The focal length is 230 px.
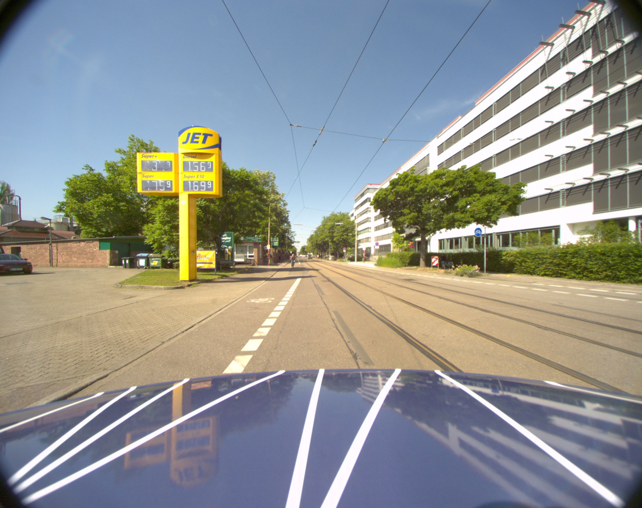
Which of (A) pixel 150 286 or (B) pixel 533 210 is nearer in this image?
(A) pixel 150 286

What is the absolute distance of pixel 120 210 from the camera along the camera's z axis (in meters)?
26.1

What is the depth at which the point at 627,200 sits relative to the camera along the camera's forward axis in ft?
52.8

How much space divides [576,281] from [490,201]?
612cm

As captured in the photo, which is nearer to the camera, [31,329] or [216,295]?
[31,329]

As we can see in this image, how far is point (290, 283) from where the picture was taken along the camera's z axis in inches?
524

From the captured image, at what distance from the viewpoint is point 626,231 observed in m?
16.2

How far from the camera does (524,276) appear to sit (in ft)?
49.0

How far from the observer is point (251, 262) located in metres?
31.3

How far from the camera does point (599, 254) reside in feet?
37.4

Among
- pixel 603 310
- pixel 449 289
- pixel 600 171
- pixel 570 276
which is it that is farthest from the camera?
pixel 600 171

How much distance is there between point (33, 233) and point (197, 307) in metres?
48.1

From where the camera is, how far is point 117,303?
27.1 feet

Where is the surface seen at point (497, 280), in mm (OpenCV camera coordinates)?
(10574, 1429, 13563)

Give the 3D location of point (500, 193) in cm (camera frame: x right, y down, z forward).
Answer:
(1233, -435, 1560)

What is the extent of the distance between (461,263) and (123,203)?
37004 mm

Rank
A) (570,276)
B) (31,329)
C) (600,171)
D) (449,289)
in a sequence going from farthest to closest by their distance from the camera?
(600,171)
(570,276)
(449,289)
(31,329)

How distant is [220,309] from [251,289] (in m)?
3.99

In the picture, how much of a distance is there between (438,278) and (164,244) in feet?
74.8

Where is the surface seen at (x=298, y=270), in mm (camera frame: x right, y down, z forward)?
(-2553, 1489, 23803)

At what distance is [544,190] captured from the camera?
70.5ft

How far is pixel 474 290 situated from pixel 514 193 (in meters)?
9.81

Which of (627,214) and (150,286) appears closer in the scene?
(150,286)
